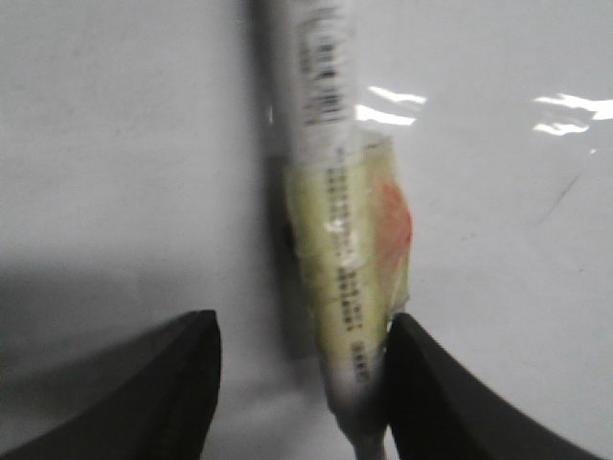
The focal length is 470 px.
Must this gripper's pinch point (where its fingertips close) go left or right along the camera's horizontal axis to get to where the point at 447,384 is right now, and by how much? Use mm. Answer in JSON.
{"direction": "right", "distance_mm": 25}

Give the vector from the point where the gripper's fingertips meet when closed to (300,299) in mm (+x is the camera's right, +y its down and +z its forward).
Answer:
(-2, -8, 16)

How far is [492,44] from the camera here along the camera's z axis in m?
0.120

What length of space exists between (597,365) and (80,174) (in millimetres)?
168

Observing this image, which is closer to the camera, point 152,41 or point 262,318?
point 152,41

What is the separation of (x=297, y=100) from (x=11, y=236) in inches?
3.02

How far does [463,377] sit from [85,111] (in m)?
0.096

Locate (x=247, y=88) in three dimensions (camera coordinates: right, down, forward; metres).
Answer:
(-0.014, -0.029, 0.112)

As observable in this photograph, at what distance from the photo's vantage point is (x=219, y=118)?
0.113m

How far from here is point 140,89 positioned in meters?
0.108

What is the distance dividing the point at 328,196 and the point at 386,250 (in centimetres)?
2.5

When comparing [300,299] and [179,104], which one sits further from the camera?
[300,299]

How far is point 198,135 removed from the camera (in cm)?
11.4

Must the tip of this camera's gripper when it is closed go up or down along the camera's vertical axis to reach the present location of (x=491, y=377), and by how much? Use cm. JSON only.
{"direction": "down", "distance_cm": 2.0}

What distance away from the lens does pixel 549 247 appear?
14.1 centimetres

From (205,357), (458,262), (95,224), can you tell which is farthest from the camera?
(458,262)

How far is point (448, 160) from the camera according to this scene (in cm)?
12.7

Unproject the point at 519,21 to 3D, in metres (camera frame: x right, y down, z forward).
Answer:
(0.053, -0.047, 0.119)

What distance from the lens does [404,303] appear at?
0.403ft

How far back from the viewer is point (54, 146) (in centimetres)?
10.9

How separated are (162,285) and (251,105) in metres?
0.052

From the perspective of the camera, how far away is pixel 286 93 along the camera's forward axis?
0.092m

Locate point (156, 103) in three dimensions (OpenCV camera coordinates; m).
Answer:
(-0.035, -0.025, 0.110)

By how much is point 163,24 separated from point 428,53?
63 mm

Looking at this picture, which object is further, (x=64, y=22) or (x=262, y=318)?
(x=262, y=318)

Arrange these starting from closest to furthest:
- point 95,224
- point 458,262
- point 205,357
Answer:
point 205,357
point 95,224
point 458,262

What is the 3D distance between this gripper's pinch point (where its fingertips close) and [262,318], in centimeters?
2.0
